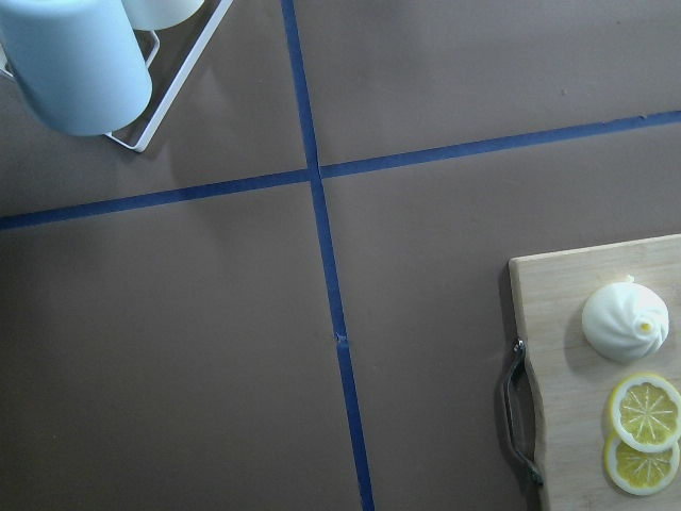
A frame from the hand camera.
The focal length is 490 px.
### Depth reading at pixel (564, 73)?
39.0 cm

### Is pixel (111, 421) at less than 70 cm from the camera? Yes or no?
yes

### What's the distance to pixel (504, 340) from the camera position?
38.9 cm

